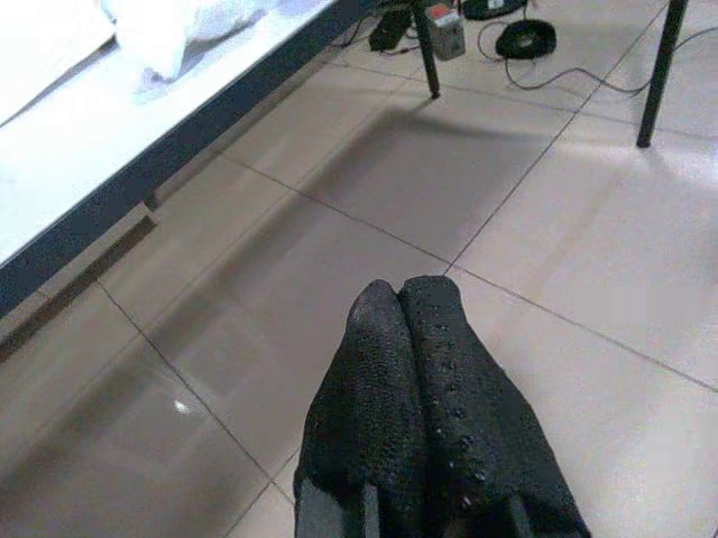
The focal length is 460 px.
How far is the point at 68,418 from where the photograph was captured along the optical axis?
0.994 m

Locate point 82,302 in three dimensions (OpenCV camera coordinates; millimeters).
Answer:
(-738, 85, 1192)

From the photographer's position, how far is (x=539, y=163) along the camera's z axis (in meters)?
1.059

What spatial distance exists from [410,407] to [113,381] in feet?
3.752

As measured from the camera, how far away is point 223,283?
1112mm

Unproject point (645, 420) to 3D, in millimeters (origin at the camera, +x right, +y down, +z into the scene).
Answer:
(442, 236, 708)

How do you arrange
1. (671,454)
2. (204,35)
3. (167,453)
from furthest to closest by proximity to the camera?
(167,453)
(671,454)
(204,35)

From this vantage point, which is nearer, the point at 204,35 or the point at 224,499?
the point at 204,35

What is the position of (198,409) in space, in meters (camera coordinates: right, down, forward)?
(-0.339, 0.288, 0.933)

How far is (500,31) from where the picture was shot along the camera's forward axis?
4.616 feet

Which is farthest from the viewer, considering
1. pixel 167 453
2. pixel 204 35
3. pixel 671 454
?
pixel 167 453

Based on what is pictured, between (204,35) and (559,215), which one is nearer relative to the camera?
(204,35)

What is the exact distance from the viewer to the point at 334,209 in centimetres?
115.9

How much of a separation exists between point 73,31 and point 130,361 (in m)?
0.928

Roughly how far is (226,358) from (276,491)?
30.7 centimetres

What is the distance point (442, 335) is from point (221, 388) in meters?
0.958

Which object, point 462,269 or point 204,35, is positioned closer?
point 204,35

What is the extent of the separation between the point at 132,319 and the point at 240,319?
0.981 ft

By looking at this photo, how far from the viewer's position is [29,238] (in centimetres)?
18.3

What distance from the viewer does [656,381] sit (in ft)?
2.424

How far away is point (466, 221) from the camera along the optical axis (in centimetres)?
102.4

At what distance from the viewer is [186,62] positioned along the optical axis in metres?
0.239
